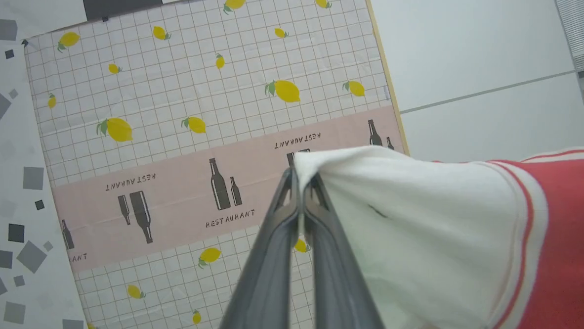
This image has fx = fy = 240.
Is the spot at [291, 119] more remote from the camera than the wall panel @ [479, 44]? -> nope
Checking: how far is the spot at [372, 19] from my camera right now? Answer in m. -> The camera is 0.910 m from the spot at [372, 19].
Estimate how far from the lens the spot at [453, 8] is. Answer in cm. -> It's 103.9 cm away.
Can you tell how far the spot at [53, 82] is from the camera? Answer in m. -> Looks like 0.812 m.
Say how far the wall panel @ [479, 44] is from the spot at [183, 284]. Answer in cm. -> It comes to 159.7 cm.
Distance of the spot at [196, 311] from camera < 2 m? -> yep
